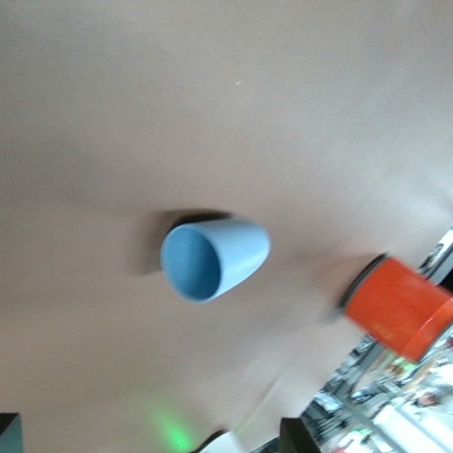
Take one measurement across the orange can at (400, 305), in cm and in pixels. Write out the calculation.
True span ~ 17.3 cm
Edges: (376, 338), (422, 276)
Span in pixels = sqrt((422 - 376)**2 + (338 - 276)**2) = 77 px
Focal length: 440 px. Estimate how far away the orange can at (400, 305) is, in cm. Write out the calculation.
Depth = focal length * true span / span in pixels = 440 * 17.3 / 77 = 98.9 cm
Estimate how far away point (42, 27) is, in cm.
25.2
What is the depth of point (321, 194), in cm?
62.6
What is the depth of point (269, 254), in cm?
63.2
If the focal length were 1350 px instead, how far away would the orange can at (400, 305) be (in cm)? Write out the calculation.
Depth = focal length * true span / span in pixels = 1350 * 17.3 / 77 = 303.3 cm
